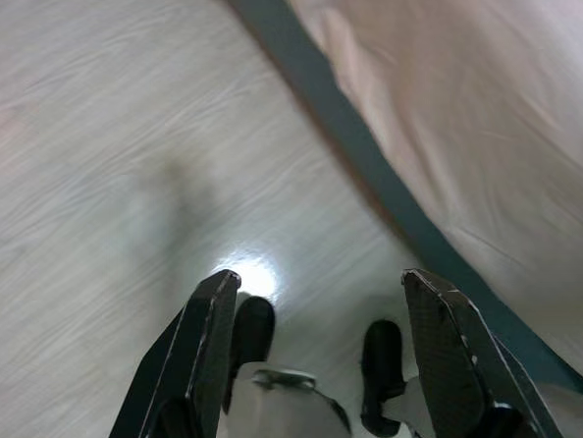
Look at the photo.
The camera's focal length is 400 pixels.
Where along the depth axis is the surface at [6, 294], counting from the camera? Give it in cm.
That's 60.7 cm.
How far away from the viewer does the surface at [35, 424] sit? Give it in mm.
It's about 599 mm away.
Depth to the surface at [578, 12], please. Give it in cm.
It's roughly 28.0 cm from the lens.
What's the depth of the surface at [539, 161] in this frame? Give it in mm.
333 mm, roughly.
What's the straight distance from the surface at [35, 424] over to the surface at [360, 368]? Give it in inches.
20.1 in or so.
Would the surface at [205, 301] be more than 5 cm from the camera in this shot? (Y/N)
Y
